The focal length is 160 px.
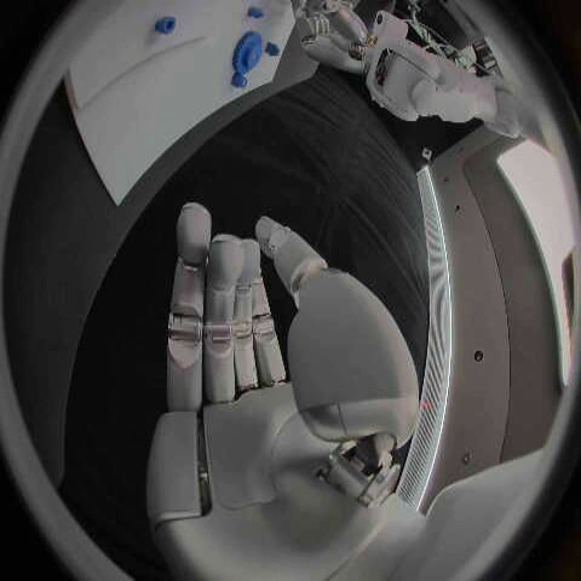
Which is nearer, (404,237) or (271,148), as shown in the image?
(271,148)

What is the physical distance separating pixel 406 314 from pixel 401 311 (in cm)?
8.2

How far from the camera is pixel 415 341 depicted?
1059 millimetres

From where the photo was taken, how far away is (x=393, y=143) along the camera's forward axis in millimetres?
1799

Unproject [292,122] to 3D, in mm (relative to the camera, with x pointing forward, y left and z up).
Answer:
(900, -45, 925)

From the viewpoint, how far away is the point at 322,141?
3.242 ft

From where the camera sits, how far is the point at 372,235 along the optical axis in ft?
3.278

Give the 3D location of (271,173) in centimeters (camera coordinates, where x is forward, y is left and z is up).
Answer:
(75.3, 7.2, 47.7)

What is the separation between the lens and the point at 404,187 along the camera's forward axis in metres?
1.534

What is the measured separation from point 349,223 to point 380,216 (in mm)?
428

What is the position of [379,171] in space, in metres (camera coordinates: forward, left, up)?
(1.283, -0.918, 0.934)

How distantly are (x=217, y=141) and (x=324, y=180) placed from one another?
0.644 metres

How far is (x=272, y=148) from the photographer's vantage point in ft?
2.590

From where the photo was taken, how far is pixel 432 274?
1.373 metres

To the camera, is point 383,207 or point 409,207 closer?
point 383,207

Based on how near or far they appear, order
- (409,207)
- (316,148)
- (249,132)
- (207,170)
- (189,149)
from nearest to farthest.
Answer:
(189,149) < (207,170) < (249,132) < (316,148) < (409,207)

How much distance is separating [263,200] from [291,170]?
0.260m

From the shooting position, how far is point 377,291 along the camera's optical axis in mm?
905

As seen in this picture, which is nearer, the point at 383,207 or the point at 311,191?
the point at 311,191

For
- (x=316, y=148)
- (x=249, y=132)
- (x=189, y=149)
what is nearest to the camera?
(x=189, y=149)

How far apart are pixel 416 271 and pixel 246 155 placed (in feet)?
5.225

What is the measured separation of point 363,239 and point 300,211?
0.457 meters

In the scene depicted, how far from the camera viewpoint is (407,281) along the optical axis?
1122mm
